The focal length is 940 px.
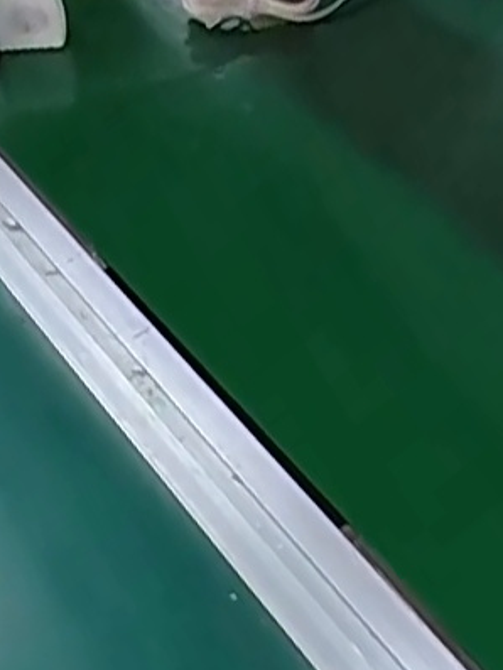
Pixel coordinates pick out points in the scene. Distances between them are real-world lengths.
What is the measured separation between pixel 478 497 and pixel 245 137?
18.27 inches

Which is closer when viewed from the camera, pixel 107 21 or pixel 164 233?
pixel 107 21

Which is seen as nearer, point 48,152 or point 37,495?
point 37,495

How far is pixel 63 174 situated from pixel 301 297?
260 mm

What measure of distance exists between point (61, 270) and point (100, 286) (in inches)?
1.14

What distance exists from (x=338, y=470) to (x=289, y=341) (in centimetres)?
15.9

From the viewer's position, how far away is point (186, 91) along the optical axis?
1.984ft

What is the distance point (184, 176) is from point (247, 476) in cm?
34.6

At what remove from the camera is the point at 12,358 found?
39.8 centimetres

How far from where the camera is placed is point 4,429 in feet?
1.23

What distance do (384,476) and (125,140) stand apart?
462 millimetres

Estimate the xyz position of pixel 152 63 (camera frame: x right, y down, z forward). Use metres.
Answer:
(-0.060, -0.163, 0.584)

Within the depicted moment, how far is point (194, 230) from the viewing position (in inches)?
27.94

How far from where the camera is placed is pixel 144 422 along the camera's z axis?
0.38 m

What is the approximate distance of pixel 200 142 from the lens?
646 millimetres

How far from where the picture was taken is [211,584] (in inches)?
13.02

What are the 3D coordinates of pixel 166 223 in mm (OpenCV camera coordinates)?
(-62, -80, 690)

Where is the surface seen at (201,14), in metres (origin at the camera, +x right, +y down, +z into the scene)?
(-0.029, -0.183, 0.562)

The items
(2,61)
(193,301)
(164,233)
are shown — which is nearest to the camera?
(2,61)

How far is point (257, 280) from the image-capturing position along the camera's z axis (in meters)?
0.79

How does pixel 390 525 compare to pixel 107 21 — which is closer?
pixel 107 21

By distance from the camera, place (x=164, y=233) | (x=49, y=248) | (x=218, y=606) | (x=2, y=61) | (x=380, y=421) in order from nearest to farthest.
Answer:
(x=218, y=606) → (x=49, y=248) → (x=2, y=61) → (x=164, y=233) → (x=380, y=421)

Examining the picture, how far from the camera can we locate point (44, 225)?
1.503 feet
